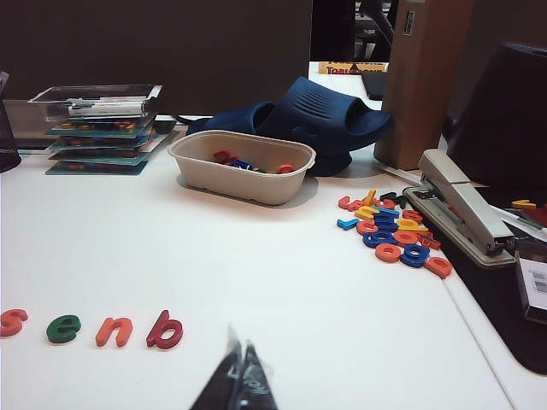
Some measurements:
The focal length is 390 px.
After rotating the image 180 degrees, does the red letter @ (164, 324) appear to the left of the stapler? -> No
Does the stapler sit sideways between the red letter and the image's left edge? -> No
